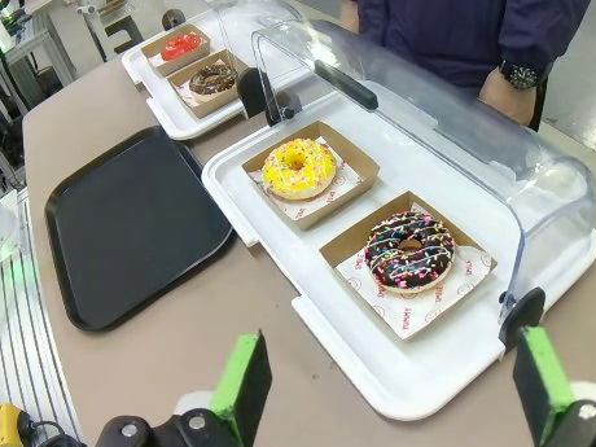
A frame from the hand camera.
Prompt: If the robot turned its wrist camera as little as possible so that the black tray located at (135, 222) ended up dead centre, would it turn left or right?
Response: left

Prompt: With x growing to the right, is centre_x minus the black tray located at (135, 222)'s x less than zero?
Response: no

Prompt: Would a small pan to the left move the white tray located at (406, 380) closer to the edge of the picture?
Response: yes

